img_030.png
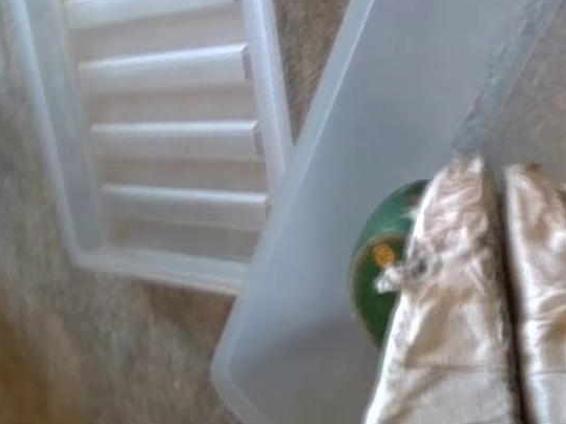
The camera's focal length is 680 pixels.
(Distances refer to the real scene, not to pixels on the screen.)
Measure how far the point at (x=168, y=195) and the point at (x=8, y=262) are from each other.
Approximately 222 millimeters.

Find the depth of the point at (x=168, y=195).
Approximately 388 millimeters.

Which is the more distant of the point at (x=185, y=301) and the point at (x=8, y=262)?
The point at (x=8, y=262).

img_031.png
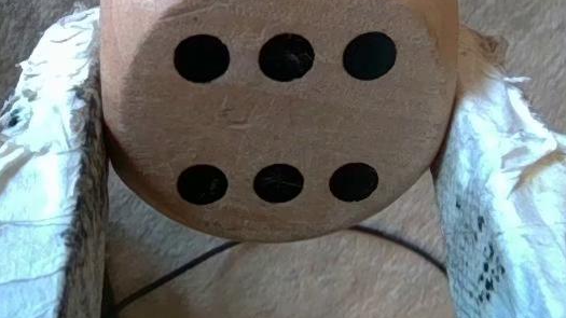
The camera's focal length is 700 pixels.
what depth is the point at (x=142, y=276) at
Approximately 627 millimeters.

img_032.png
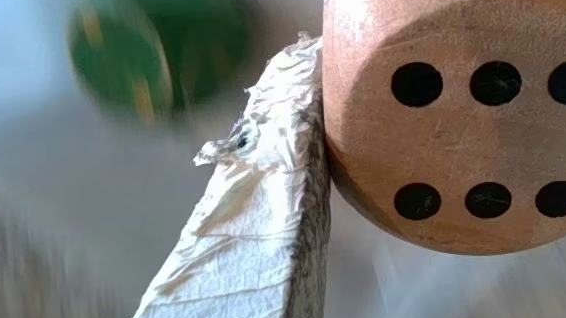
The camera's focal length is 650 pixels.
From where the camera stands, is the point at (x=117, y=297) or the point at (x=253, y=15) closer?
The point at (x=253, y=15).

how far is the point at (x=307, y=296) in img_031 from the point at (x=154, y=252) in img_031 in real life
Approximately 145 millimeters.

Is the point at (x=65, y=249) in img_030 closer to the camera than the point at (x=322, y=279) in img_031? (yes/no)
Yes.

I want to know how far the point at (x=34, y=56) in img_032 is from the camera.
Approximately 342 millimeters.

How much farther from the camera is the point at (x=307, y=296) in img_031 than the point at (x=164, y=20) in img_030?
293 millimeters.

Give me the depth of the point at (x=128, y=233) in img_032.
Approximately 368 millimeters.

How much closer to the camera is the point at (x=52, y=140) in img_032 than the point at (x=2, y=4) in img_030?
101 millimeters.

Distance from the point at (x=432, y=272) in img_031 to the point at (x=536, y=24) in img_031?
Approximately 238 millimeters.

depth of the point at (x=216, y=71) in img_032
Approximately 241 millimeters.

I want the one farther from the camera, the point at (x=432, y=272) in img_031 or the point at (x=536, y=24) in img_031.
The point at (x=432, y=272) in img_031.

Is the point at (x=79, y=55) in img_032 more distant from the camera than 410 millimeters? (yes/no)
No.

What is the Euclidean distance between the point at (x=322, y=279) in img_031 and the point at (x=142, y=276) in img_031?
Approximately 160 millimeters.

